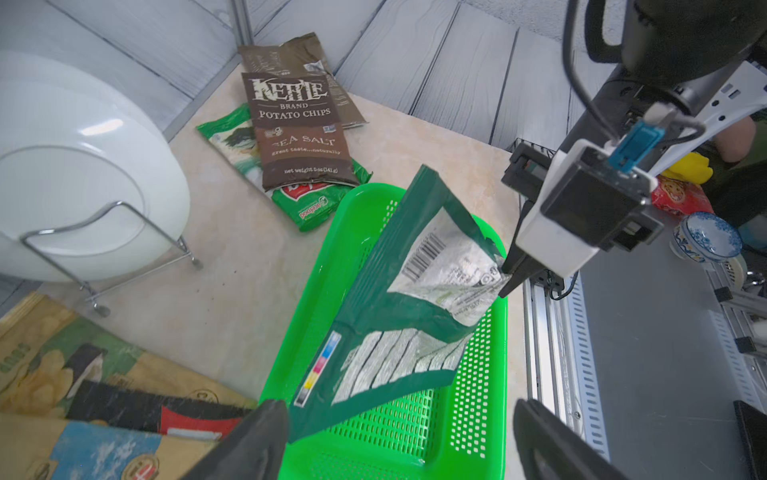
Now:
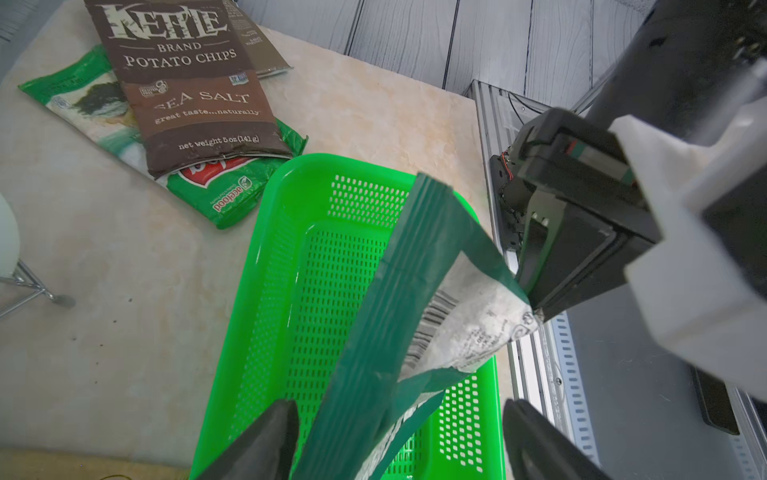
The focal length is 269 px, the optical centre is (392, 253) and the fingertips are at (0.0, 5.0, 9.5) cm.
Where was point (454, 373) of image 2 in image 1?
[450, 320]
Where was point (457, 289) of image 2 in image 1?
[444, 237]
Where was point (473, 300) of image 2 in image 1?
[456, 248]
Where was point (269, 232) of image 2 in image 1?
[338, 233]
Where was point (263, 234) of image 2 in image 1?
[333, 236]
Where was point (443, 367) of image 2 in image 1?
[439, 302]
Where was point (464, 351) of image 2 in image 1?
[447, 279]
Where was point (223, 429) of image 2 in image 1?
[283, 379]
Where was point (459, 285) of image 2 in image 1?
[446, 235]
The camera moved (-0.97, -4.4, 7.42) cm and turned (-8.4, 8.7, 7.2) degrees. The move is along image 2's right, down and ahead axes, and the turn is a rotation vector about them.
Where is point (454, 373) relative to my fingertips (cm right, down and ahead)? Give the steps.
Match in image 1: (450, 320)
Lens distortion: small
With the camera's turn undone = (450, 320) rotated by (8.4, -8.7, -7.2) degrees = (413, 273)
Parallax in y = 273 − 373 = -100 px
Pixels from centre = 273 − 253 = 20 px
Depth = (focal length × move down − pixels from centre × move ahead) / parallax = (269 × (-4.4) − 20 × 7.42) / (-100) = (-1183.6 − 148.4) / (-100) = -1332 / (-100) = 13.3 cm
Right of the camera ≈ 3.0 cm
Down from the camera ≈ 5.5 cm
Offset = (right, down, depth) − fingertips = (3.0, 5.5, 13.3) − (0.0, 5.0, 9.5) = (3.0, 0.5, 3.8) cm
Would closing now pinch that exact spot? no
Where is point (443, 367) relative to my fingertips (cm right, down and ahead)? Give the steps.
Match in image 1: (439, 302)
Lens distortion: small
With the camera's turn undone = (439, 302) rotated by (8.4, -8.7, -7.2) degrees = (400, 258)
Parallax in y = 258 − 367 = -109 px
Pixels from centre = 258 − 253 = 5 px
Depth = (focal length × move down − pixels from centre × move ahead) / parallax = (269 × (-4.4) − 5 × 7.42) / (-109) = (-1183.6 − 37.1) / (-109) = -1220.7 / (-109) = 11.2 cm
Right of the camera ≈ 2.1 cm
Down from the camera ≈ 4.4 cm
Offset = (right, down, depth) − fingertips = (2.1, 4.4, 11.2) − (0.0, 5.0, 9.5) = (2.1, -0.6, 1.7) cm
Would closing now pinch that exact spot? no
